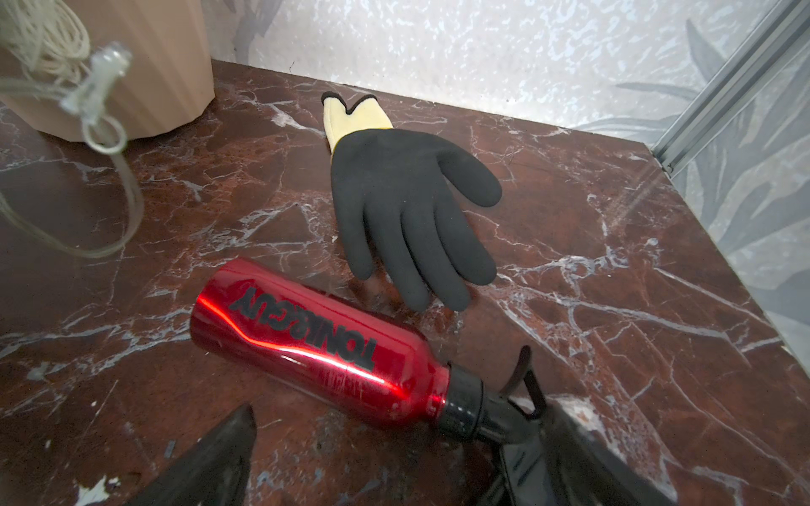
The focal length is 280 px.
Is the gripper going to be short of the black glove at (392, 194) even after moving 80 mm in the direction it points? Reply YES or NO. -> YES
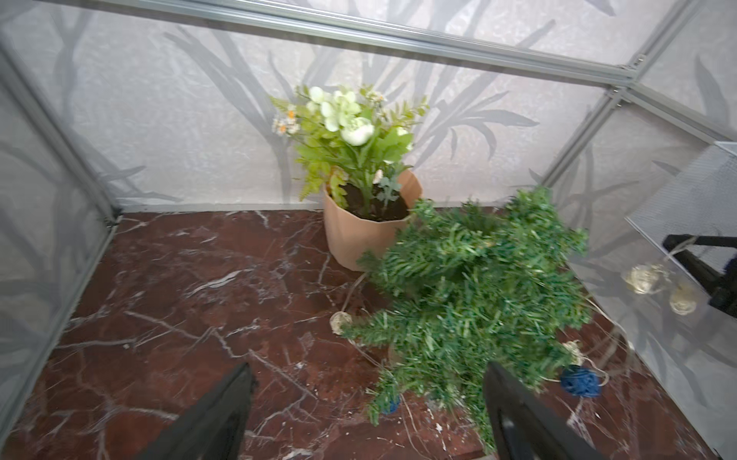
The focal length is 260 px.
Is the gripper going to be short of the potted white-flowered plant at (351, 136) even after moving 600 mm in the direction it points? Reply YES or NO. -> NO
